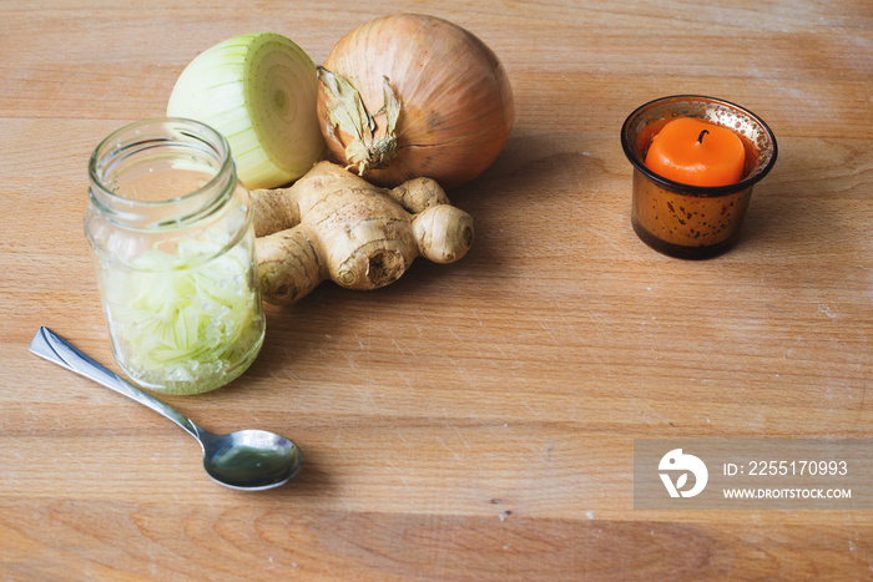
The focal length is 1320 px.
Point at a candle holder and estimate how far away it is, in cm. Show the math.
Location: (687, 203)
Edges: (677, 257), (711, 97)
Apparent span = sqrt((711 - 677)^2 + (257 - 97)^2) = 164 px
Physical span ≈ 7.5 cm
Distance = focal length * physical span / apparent span = 1320 * 7.5 / 164 = 60.4 cm
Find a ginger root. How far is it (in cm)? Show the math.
Location: (351, 232)
Edges: (258, 242), (470, 219)
Apparent span = sqrt((470 - 258)^2 + (242 - 219)^2) = 213 px
Physical span ≈ 9.5 cm
Distance = focal length * physical span / apparent span = 1320 * 9.5 / 213 = 58.9 cm
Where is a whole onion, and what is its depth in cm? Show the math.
Location: (413, 101)
Edges: (318, 86), (513, 119)
Apparent span = sqrt((513 - 318)^2 + (119 - 86)^2) = 198 px
Physical span ≈ 9.1 cm
Distance = focal length * physical span / apparent span = 1320 * 9.1 / 198 = 60.7 cm
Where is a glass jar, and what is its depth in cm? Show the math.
Location: (175, 256)
Edges: (152, 121), (197, 393)
Apparent span = sqrt((197 - 152)^2 + (393 - 121)^2) = 276 px
Physical span ≈ 11.3 cm
Distance = focal length * physical span / apparent span = 1320 * 11.3 / 276 = 54.0 cm
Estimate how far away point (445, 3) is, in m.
0.806
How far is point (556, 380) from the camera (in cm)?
56.3
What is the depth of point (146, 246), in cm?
52.8
